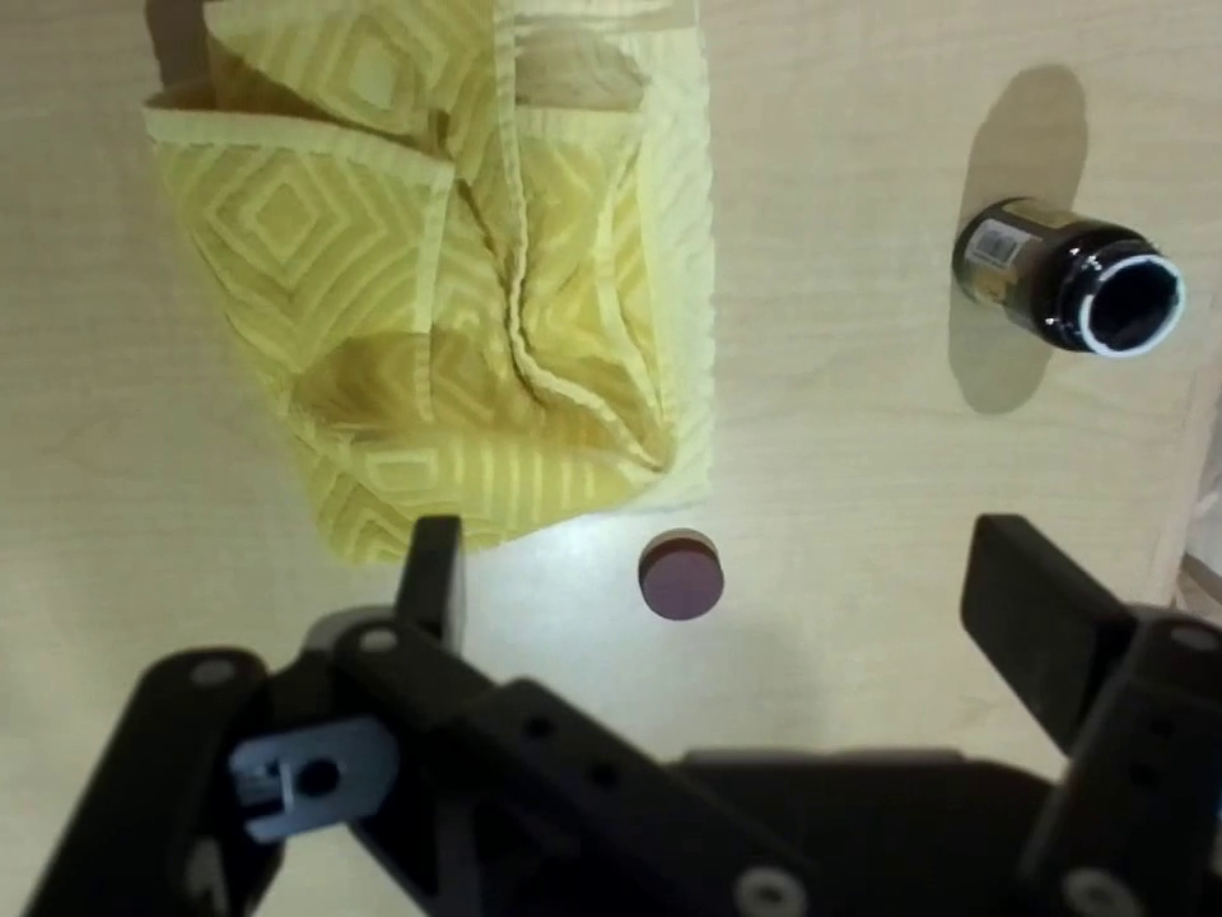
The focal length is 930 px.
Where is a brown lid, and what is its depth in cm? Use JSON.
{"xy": [682, 578], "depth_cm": 44.5}
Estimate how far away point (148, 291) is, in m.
0.387
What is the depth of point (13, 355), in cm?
39.5
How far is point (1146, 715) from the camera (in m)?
0.093
